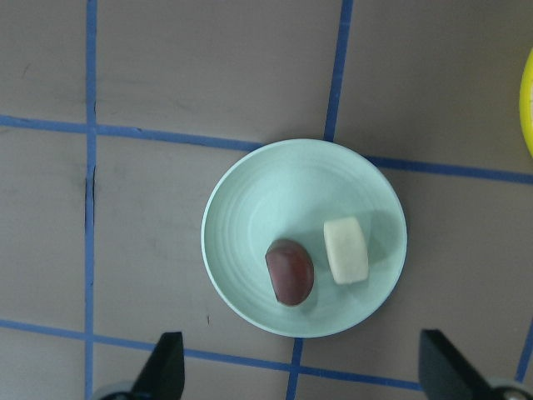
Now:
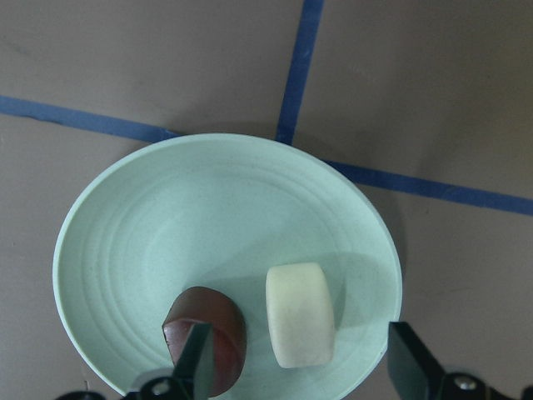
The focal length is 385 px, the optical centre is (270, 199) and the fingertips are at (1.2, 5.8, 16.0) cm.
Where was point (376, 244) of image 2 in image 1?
[388, 203]
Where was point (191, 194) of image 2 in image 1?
[276, 180]
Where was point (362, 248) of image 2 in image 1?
[380, 206]
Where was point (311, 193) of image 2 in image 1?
[346, 173]
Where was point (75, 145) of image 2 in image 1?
[212, 156]
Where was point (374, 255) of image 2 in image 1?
[387, 210]
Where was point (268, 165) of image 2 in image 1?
[320, 158]
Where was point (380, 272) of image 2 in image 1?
[392, 220]
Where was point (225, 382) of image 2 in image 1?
[303, 293]
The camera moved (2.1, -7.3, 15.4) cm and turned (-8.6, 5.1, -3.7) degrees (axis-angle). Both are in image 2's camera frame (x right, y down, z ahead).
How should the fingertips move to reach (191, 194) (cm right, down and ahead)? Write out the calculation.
Same point in image 1: (276, 180)
Lens distortion: small
Without the rotation = (276, 180) rotated by (8.6, -5.1, 3.7) degrees = (245, 120)
Shift in y = 120 - 194 = -74 px
Pixels from centre = 120 - 199 = -79 px
Depth = (focal length * move down - pixels from centre * move ahead) / shift = (385 * (-7.3) - (-79) * 15.4) / (-74) = (-2810.5 - (-1216.6)) / (-74) = -1593.9 / (-74) = 21.5 cm
Right of the camera = (x - centre x) * depth / focal length = (191 - 270) * 21.5 / 385 = -4.4 cm
Down from the camera = (y - centre y) * depth / focal length = (194 - 199) * 21.5 / 385 = -0.3 cm
Offset = (right, down, depth) - fingertips = (-4.4, -0.3, 21.5) - (1.2, 5.8, 16.0) = (-5.6, -6.1, 5.5) cm
Would closing now pinch that exact spot? no
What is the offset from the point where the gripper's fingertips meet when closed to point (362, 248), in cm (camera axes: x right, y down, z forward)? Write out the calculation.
Same point in image 1: (380, 206)
Lens distortion: small
Without the rotation = (380, 206) rotated by (8.6, -5.1, 3.7) degrees = (346, 154)
Shift in y = 154 - 248 = -94 px
Pixels from centre = 154 - 199 = -45 px
Depth = (focal length * move down - pixels from centre * move ahead) / shift = (385 * (-7.3) - (-45) * 15.4) / (-94) = (-2810.5 - (-693)) / (-94) = -2117.5 / (-94) = 22.5 cm
Right of the camera = (x - centre x) * depth / focal length = (362 - 270) * 22.5 / 385 = 5.4 cm
Down from the camera = (y - centre y) * depth / focal length = (248 - 199) * 22.5 / 385 = 2.9 cm
Offset = (right, down, depth) - fingertips = (5.4, 2.9, 22.5) - (1.2, 5.8, 16.0) = (4.2, -2.9, 6.5) cm
Would closing now pinch that exact spot? no
